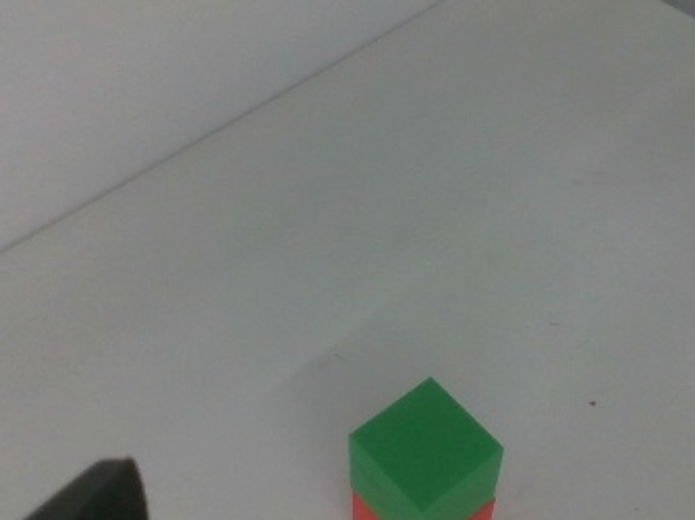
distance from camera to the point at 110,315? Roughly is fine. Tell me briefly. 64 cm, roughly.
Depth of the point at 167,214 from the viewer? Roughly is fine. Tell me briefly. 70 cm, roughly.
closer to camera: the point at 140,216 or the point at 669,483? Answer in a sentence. The point at 669,483 is in front.
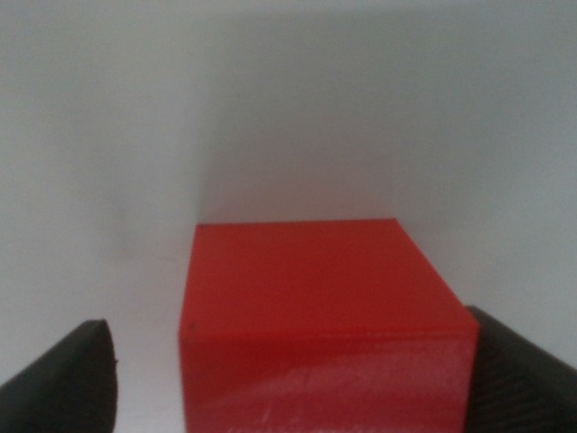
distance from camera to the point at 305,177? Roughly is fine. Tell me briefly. 14 cm, roughly.
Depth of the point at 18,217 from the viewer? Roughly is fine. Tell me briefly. 13 cm, roughly.
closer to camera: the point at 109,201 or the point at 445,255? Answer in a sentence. The point at 109,201 is in front.
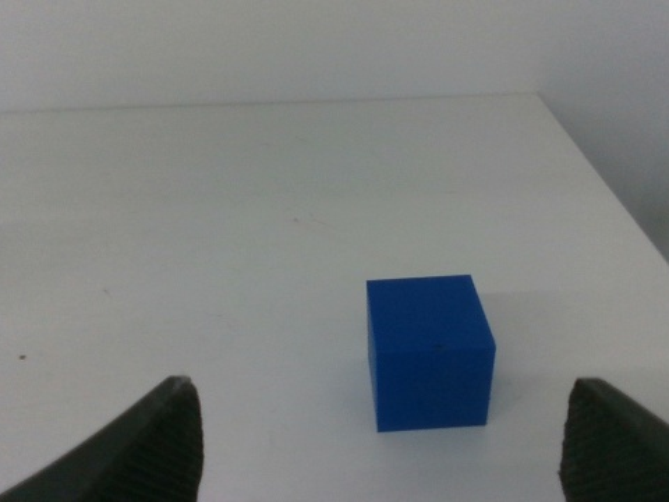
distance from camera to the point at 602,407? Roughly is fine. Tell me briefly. 10 cm, roughly.
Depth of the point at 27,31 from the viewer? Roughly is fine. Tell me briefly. 60 cm, roughly.
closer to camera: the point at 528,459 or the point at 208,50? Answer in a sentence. The point at 528,459 is in front.
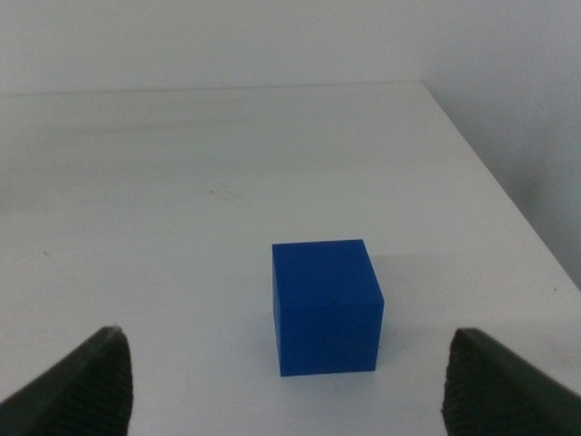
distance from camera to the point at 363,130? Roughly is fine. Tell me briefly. 54 cm, roughly.
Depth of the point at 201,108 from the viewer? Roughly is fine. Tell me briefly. 57 cm, roughly.
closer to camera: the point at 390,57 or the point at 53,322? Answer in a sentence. The point at 53,322 is in front.
